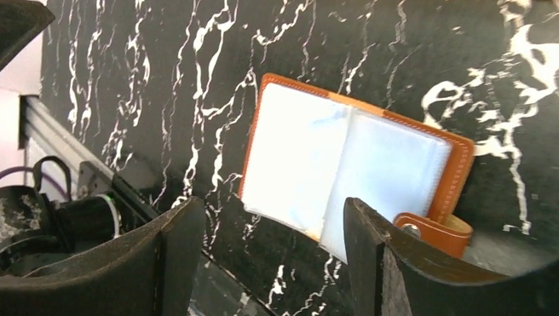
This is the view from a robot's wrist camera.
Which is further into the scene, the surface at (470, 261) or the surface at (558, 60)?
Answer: I'd go with the surface at (470, 261).
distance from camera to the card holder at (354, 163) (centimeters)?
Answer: About 22.2 centimeters from the camera.
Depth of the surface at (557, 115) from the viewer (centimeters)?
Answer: Close to 17.2 centimeters.
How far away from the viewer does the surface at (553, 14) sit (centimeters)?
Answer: 17.0 centimeters.
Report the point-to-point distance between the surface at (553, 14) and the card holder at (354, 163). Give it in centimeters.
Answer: They're about 12.2 centimeters apart.
